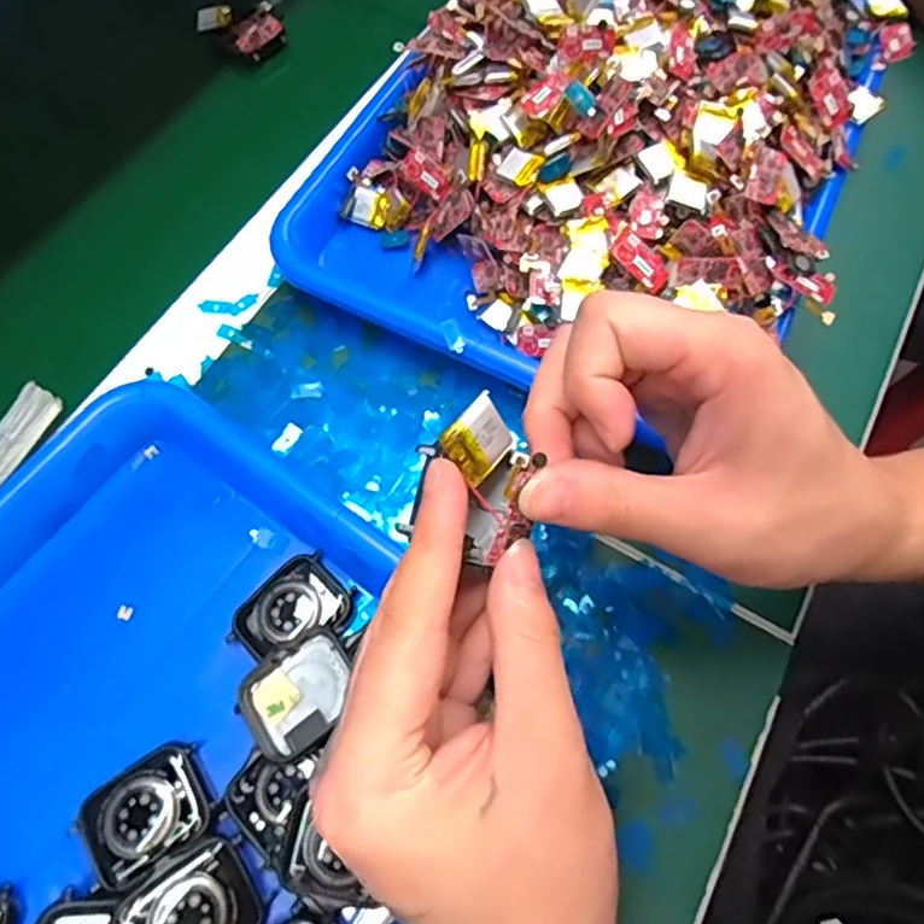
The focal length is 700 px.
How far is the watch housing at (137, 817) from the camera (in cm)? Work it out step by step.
Opposite edges: (90, 855), (203, 775)
True span ≈ 5.1 cm
Span in pixels = √((203 − 90)² + (855 − 775)²) = 138 px
Depth = focal length × true span ÷ span in pixels = 700 × 5.1 ÷ 138 = 25.9 cm
